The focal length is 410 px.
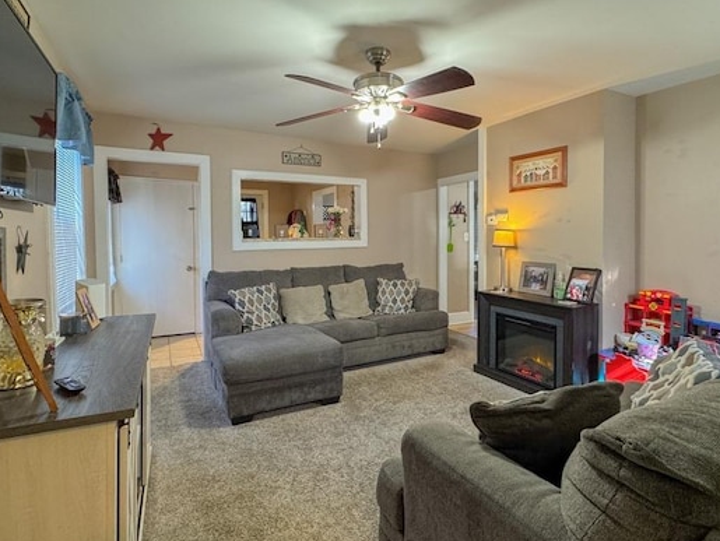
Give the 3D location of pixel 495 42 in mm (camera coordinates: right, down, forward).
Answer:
(839, -1409, 2435)

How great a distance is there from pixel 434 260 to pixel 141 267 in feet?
12.6

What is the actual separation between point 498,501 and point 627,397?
4.33ft

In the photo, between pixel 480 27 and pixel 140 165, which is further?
pixel 140 165

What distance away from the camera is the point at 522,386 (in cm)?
345

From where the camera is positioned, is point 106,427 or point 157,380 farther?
point 157,380

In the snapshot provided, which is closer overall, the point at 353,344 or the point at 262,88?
the point at 262,88

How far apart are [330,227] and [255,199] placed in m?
1.67

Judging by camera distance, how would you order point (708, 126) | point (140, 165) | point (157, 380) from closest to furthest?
point (708, 126)
point (157, 380)
point (140, 165)

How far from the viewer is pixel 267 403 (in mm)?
3005

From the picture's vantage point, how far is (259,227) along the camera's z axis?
21.1ft

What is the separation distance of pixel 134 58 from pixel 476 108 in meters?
2.79

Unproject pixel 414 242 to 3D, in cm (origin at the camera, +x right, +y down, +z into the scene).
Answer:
(77, -40, 570)

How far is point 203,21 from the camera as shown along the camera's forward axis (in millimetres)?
2188

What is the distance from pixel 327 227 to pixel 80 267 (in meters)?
2.90

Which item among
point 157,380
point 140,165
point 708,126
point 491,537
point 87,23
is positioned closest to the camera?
point 491,537

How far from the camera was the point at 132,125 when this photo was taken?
398cm

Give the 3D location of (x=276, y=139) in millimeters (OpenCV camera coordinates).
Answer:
(-954, -1515, 4654)

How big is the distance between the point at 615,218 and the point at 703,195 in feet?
1.91

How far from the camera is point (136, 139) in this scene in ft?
13.1

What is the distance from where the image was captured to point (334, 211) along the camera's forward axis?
5.44 metres

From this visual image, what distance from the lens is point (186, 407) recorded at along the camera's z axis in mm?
3213

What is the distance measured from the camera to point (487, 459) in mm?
1175
